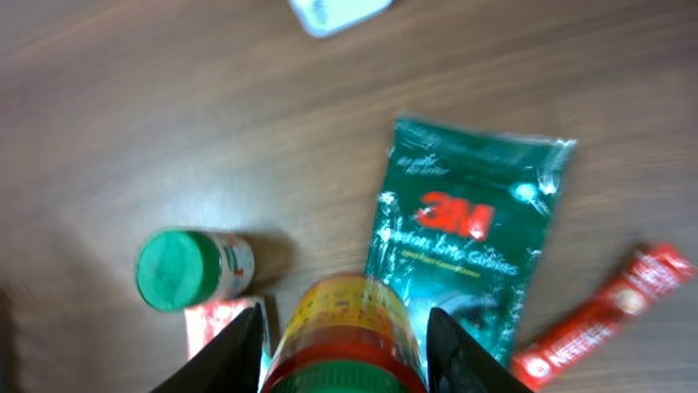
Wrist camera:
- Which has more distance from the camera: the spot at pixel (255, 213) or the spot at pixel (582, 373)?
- the spot at pixel (255, 213)
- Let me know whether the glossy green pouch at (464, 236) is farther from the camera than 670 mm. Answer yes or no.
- no
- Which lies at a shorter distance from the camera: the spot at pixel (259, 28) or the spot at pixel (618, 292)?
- the spot at pixel (618, 292)
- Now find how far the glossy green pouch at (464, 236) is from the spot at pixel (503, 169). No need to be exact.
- approx. 64 mm
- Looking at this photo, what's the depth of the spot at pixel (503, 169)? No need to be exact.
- approx. 291 mm
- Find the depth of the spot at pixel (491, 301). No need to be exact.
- approx. 282 mm
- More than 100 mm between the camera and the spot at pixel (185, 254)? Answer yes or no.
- yes
